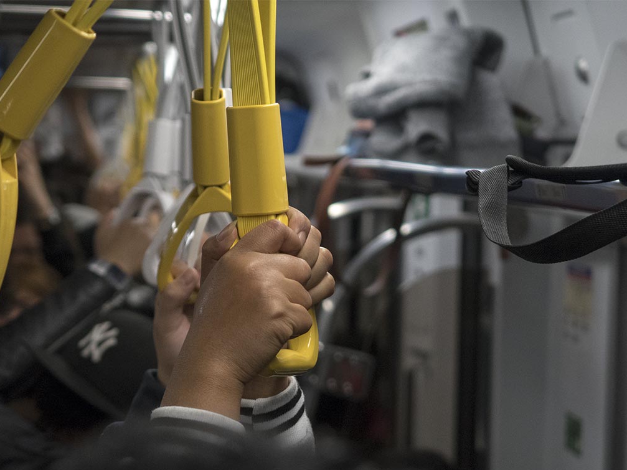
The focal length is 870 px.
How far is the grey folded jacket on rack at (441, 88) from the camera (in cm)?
187.2
